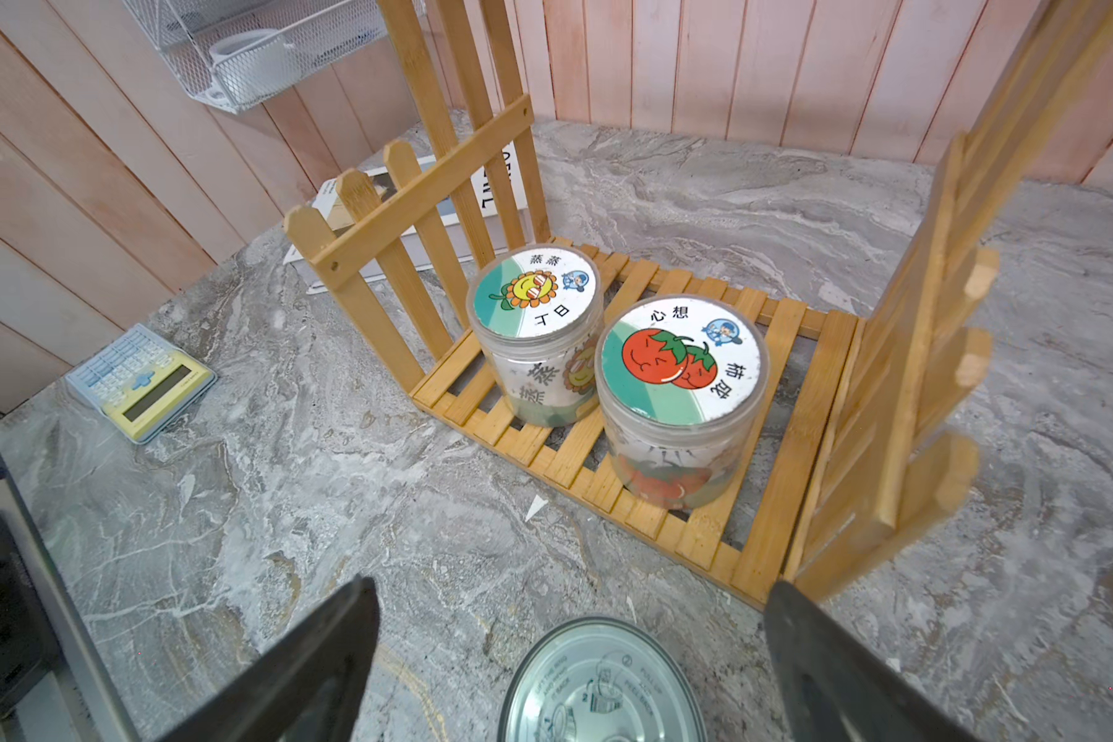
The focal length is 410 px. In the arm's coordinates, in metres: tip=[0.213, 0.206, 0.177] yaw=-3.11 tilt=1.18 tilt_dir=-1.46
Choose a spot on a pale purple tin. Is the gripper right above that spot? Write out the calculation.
Pale purple tin: at (598, 688)
Spot straight below the gripper: (611, 661)
Gap right in the image ≈ -0.005 m
Gap up in the image ≈ -0.008 m
Image right, in the arm's axes = (cos(yaw), sin(yaw)) = (cos(-3.11), sin(-3.11)) = (-1.000, -0.032)
Image up, in the arm's axes = (-sin(yaw), cos(yaw)) = (0.032, -1.000)
Move = gap right · image right + gap up · image up = -0.005 · (-1.000, -0.032) + (-0.008) · (0.032, -1.000) = (0.005, 0.008) m
Target = tip + move = (0.213, 0.206) + (0.005, 0.008) = (0.218, 0.214) m
Distance to move = √(0.005² + 0.008²) = 0.009 m
Lined up (within 0.02 m)? 0.009 < 0.02, so yes
